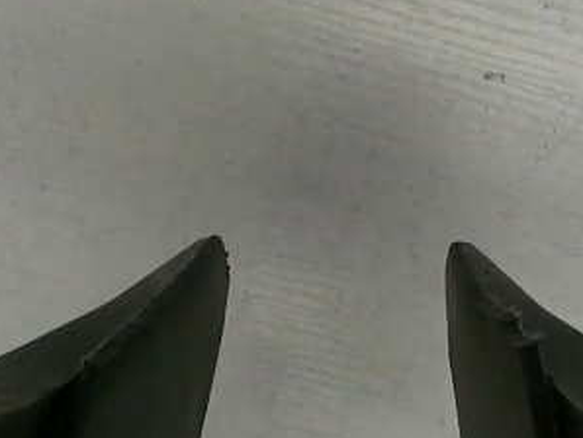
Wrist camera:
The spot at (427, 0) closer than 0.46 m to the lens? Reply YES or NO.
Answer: YES
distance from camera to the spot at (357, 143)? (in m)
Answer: around 0.248 m
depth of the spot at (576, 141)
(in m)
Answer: around 0.239 m
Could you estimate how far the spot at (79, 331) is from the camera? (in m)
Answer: around 0.102 m
